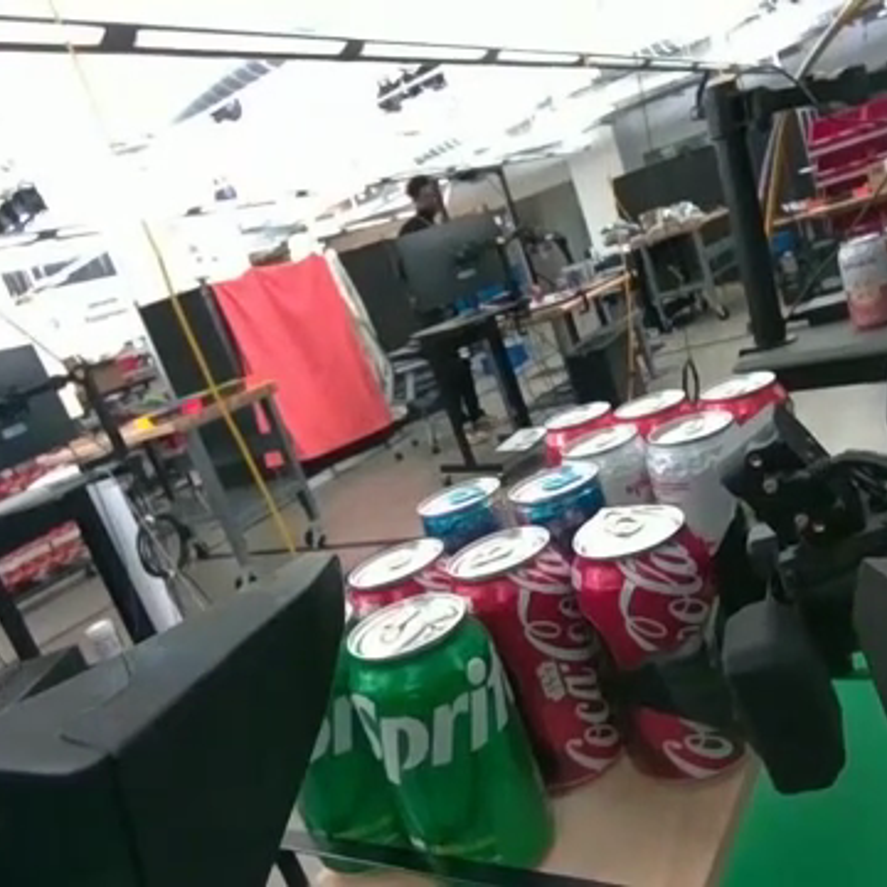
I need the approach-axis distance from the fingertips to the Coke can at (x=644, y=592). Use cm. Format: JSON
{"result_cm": 20.6}
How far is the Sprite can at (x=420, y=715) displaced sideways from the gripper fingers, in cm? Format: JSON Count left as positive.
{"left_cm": 5.5}
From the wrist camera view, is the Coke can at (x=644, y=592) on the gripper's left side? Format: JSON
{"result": false}
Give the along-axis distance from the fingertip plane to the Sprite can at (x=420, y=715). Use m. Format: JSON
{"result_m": 0.170}
